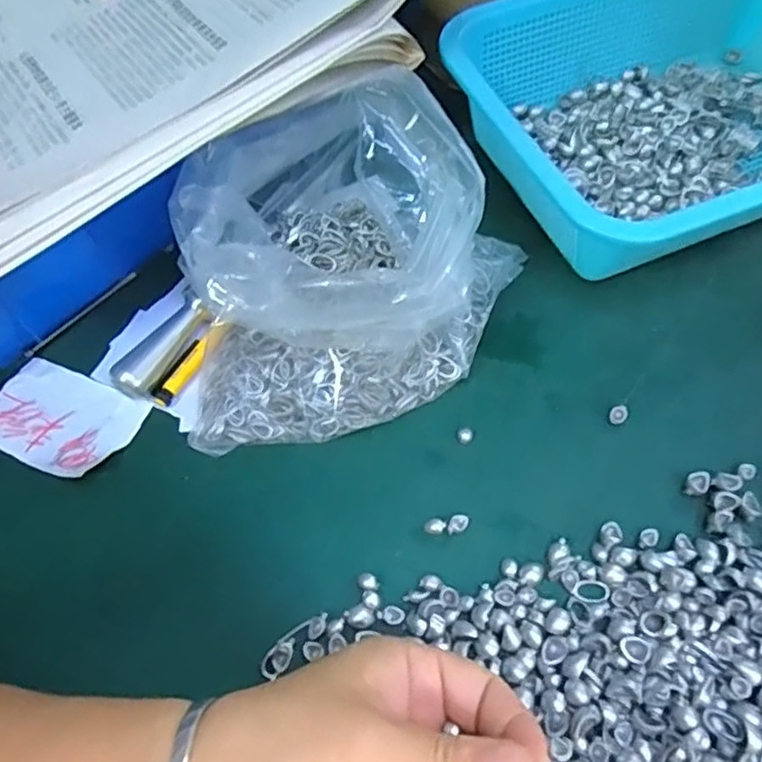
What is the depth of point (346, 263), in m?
0.280
